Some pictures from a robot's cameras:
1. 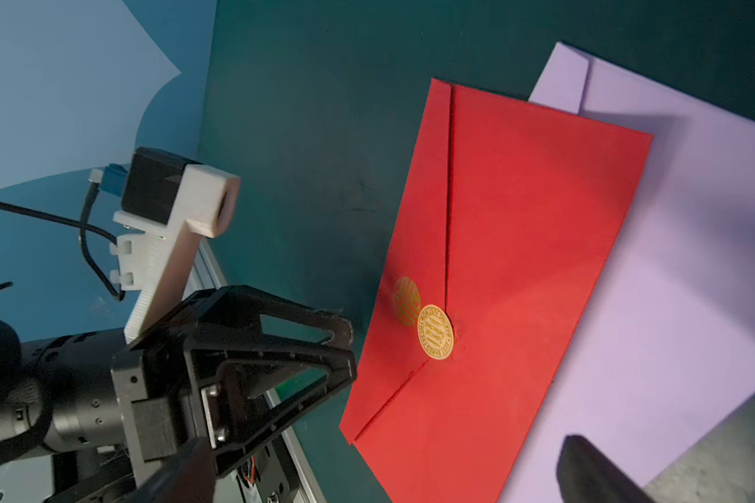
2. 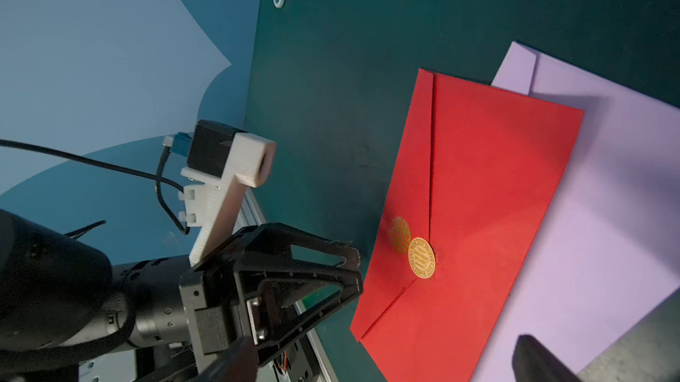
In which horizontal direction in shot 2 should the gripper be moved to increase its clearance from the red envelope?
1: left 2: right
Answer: 1
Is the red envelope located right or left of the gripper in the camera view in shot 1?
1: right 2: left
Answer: 1
